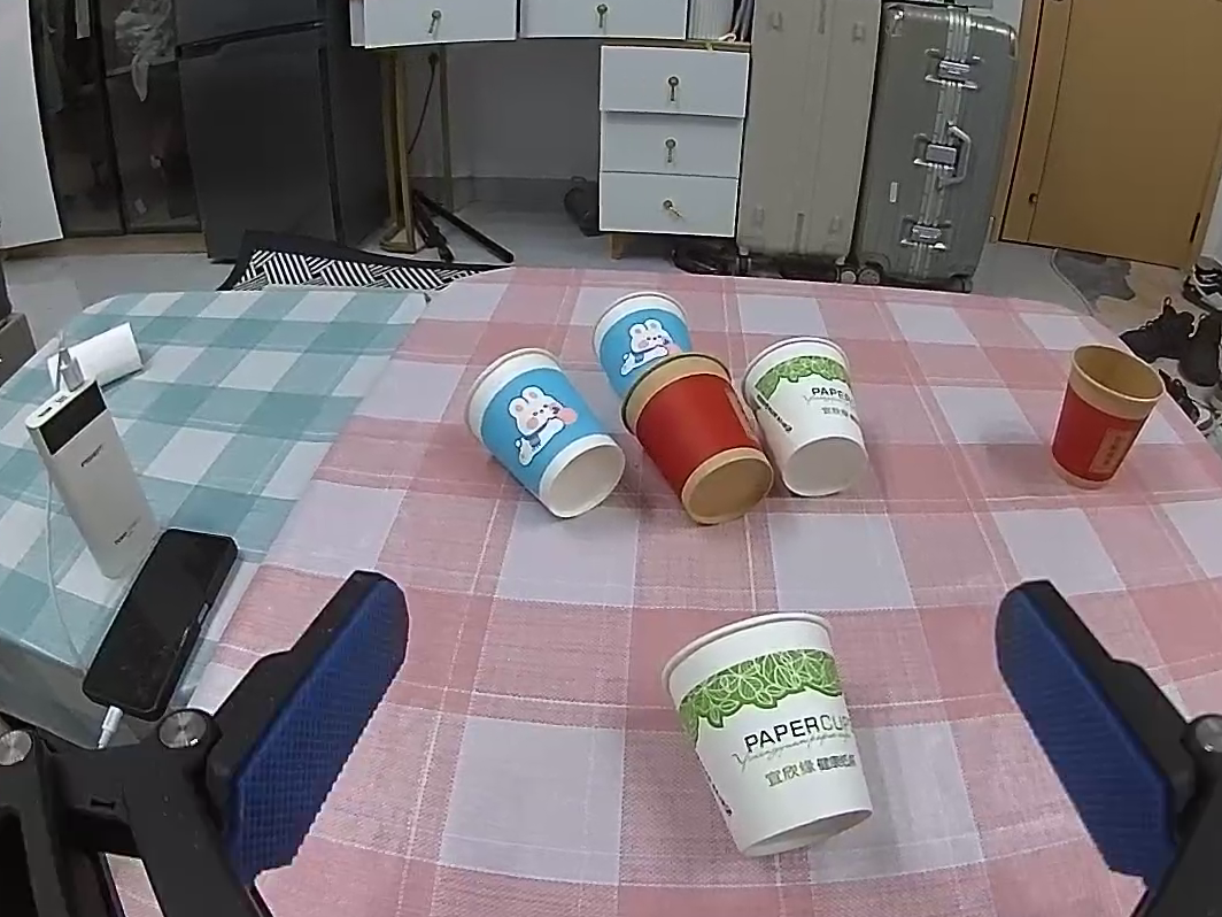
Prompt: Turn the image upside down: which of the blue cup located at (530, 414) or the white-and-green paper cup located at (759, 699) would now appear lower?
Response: The blue cup

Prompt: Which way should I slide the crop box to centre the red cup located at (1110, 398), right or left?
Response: Right

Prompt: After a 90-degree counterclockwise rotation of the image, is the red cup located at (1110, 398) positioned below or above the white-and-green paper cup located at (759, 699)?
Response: Above

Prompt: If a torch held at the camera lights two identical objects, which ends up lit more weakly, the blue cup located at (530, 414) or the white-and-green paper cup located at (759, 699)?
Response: The blue cup

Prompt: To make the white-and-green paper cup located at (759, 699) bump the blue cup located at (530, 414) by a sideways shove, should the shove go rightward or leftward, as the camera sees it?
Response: Leftward

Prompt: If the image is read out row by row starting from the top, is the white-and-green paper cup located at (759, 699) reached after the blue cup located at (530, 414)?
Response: Yes

